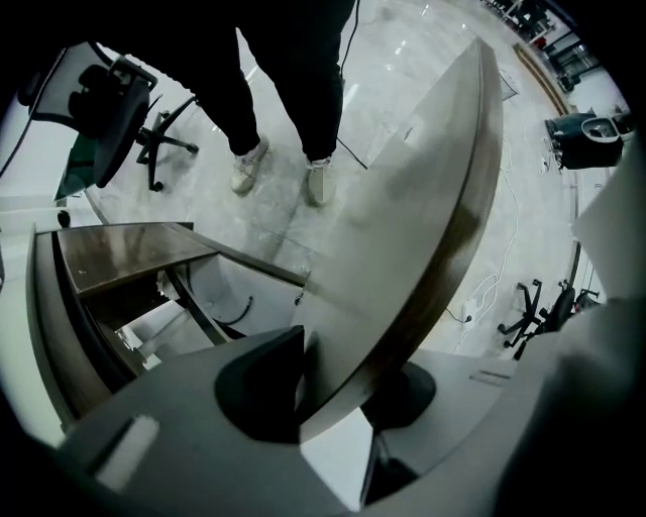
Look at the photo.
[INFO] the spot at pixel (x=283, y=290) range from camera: 49 cm
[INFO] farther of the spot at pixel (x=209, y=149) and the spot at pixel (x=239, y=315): The spot at pixel (x=209, y=149)
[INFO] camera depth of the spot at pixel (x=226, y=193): 66 cm
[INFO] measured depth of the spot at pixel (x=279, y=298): 50 cm
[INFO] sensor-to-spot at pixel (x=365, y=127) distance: 58 cm
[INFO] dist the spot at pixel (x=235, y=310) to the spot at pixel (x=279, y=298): 19 cm
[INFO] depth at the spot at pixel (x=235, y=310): 52 cm
